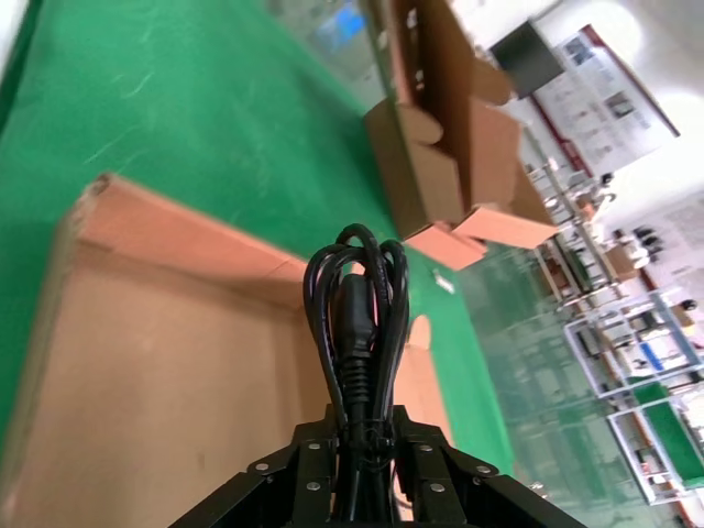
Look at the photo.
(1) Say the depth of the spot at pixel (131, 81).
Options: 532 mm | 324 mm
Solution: 324 mm
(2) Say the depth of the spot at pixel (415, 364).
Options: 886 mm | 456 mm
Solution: 456 mm
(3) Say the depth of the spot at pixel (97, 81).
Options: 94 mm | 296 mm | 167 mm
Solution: 296 mm
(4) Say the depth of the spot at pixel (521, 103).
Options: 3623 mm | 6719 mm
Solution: 6719 mm
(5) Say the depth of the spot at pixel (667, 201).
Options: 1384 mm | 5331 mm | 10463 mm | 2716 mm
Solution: 5331 mm
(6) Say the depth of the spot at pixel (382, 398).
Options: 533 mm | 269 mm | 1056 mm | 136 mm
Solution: 136 mm
